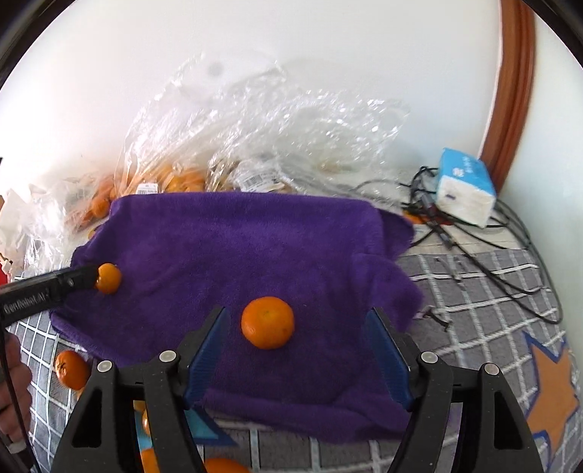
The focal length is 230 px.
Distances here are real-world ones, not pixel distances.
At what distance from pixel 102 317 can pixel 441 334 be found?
33.5 centimetres

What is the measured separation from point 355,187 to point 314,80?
0.587 feet

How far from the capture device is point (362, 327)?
0.175 meters

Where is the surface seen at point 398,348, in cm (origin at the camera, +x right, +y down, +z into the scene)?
(3.9, 4.1, 7.3)

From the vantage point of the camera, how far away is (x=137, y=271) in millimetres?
223

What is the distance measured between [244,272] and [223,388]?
0.110 meters

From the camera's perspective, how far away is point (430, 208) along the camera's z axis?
26.3 centimetres

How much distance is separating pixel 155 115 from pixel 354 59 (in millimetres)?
306

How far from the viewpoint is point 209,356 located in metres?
0.078

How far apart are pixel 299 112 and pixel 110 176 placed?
354 mm

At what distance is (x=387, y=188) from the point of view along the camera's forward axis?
0.973ft

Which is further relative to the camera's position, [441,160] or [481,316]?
[441,160]

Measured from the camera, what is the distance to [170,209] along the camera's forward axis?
26.9cm

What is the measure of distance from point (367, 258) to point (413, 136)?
29.7cm

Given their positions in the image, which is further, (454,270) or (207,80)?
(207,80)

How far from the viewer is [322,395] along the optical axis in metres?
0.138

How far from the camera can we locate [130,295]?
20.1cm

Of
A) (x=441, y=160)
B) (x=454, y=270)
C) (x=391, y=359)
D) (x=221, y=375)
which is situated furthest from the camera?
(x=441, y=160)

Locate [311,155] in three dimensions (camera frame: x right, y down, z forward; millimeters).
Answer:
(27, -112, 309)

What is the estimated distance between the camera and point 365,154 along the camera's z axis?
0.996ft

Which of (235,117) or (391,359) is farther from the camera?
(235,117)

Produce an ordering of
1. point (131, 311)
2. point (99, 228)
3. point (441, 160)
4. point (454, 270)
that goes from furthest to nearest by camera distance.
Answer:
point (441, 160) > point (99, 228) > point (454, 270) > point (131, 311)

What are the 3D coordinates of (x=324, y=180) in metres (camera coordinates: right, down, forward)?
(0.041, -0.072, 0.291)
